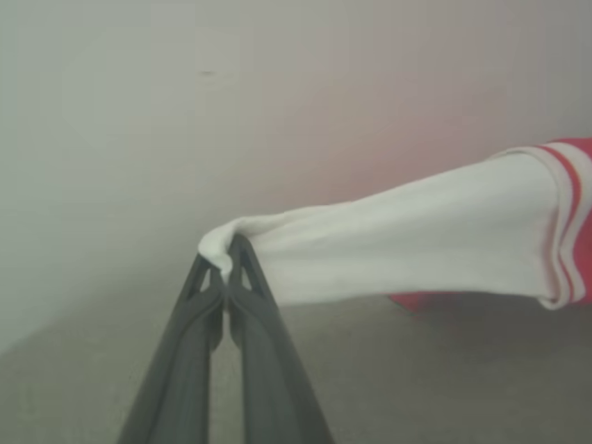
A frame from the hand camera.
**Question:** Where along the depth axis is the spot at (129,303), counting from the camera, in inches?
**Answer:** Roughly 12.7 in

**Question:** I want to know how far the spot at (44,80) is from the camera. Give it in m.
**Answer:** Roughly 0.298 m

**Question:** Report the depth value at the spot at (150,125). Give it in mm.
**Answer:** Roughly 349 mm

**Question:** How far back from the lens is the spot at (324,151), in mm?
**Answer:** Roughly 416 mm

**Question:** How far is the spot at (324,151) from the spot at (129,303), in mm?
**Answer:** Roughly 278 mm

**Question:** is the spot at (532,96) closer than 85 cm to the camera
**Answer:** Yes

